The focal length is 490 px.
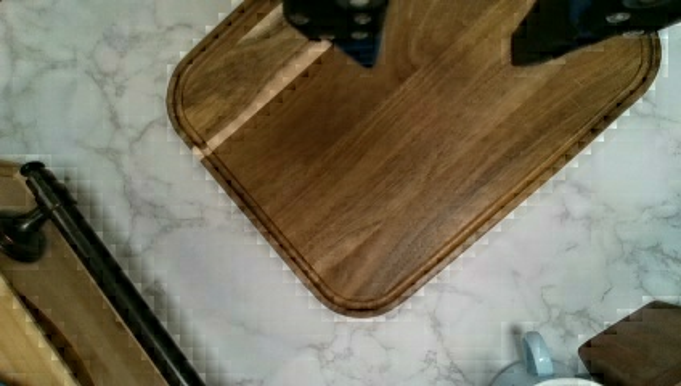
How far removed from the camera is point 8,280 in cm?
37.2

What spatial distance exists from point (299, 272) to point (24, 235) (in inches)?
8.97

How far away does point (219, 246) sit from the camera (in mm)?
479

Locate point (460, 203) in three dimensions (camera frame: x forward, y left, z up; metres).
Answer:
(0.446, -0.101, -0.014)

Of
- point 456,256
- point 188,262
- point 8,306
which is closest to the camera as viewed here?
point 8,306

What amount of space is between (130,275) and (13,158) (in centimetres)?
17.5

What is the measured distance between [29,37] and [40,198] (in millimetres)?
213

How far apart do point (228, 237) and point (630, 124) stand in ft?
1.262

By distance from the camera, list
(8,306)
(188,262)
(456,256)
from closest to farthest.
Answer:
(8,306)
(456,256)
(188,262)

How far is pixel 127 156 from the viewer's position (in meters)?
0.494

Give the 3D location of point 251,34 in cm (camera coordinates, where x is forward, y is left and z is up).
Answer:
(48.2, 9.4, 14.8)

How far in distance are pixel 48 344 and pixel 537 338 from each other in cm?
36.7

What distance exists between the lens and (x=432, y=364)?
0.452 meters

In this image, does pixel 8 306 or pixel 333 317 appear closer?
pixel 8 306

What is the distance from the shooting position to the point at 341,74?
468 mm

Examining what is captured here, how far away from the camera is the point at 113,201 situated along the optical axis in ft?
1.613

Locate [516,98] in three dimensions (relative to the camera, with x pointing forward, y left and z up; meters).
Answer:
(0.450, -0.153, 0.080)

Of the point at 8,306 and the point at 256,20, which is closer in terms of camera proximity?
the point at 8,306

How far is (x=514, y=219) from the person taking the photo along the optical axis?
453mm

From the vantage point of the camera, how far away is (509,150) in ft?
1.466

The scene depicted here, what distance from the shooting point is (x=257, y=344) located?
0.467m

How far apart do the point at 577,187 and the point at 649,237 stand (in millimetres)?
76
